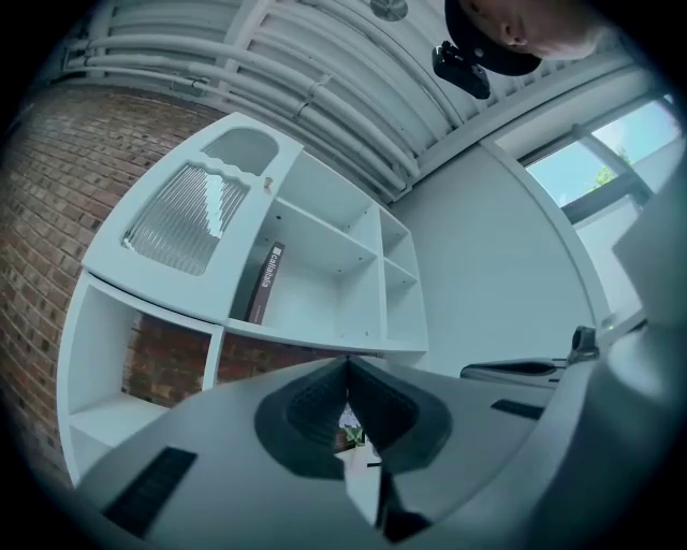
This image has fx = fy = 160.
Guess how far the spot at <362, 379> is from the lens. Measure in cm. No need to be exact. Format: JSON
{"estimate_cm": 9}

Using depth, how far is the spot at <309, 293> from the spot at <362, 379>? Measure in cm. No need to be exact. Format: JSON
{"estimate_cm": 55}

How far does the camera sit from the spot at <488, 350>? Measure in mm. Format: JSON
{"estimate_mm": 587}

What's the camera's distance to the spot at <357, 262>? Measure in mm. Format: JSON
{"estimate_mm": 620}

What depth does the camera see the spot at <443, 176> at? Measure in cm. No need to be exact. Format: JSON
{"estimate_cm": 113}

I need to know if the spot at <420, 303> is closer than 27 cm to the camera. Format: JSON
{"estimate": false}

